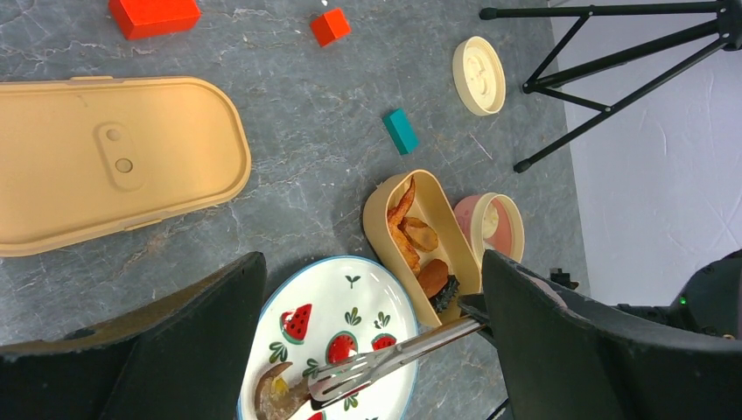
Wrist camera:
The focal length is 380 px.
- How far off are the gripper fingertips from the teal cube at <401, 131>? (in millimeters) No need to be exact. Reply in plain English.
- The gap is 315 mm.
- Compute the distance from the fingertips to the watermelon-patterned plate at <373, 302>. (in millimeters) No need to be exact. Reply in plain English.
- 261 mm from the fingertips.
- how far left or right do the fingers have to go to be in line with the round pink tub at <491, 227>
(in millimeters) No need to be exact. Reply in plain English.
- Around 161 mm to the right.
- Where does the tan lunch box at <459, 241> sit laterally compared with the fingertips? (in millimeters) No need to be exact. Reply in plain English.
- Just about 105 mm to the right.
- For this image, determine the depth of the tan lunch box at <459, 241>. (in millimeters) No need to be exact. Reply in plain English.
- That's 467 mm.
